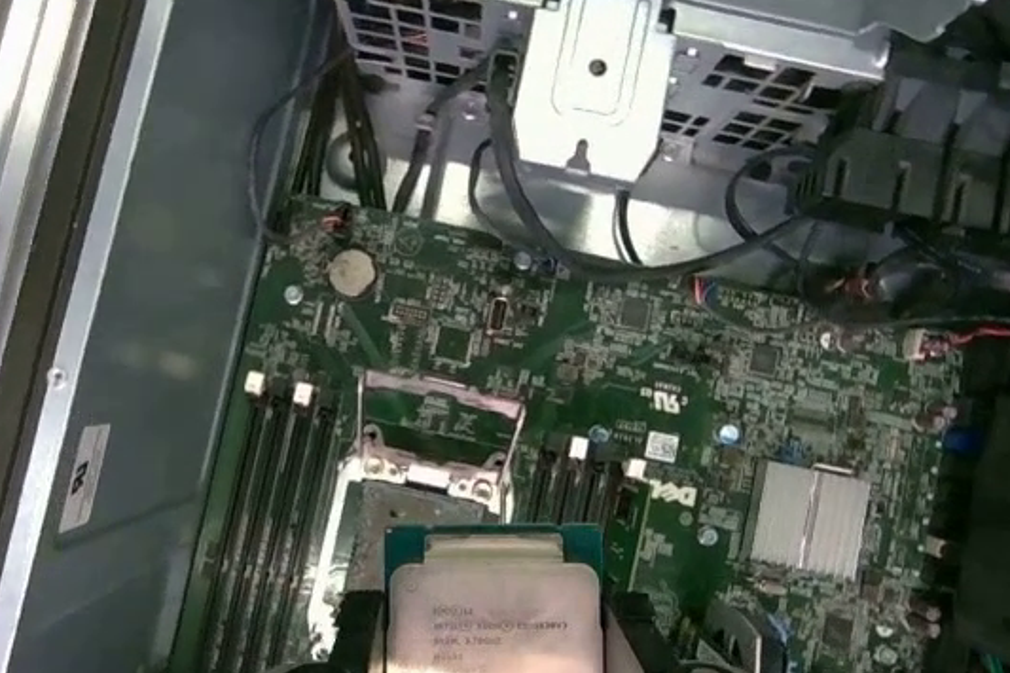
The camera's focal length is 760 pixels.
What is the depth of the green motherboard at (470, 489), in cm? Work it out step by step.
Real span ~ 30.3 cm
Edges: (221, 437), (920, 583)
Span in pixels = sqrt((920 - 221)**2 + (583 - 437)**2) = 714 px
Depth = focal length * real span / span in pixels = 760 * 30.3 / 714 = 32.3 cm
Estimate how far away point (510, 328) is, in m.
0.325
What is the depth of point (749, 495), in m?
0.318
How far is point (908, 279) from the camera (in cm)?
32.2
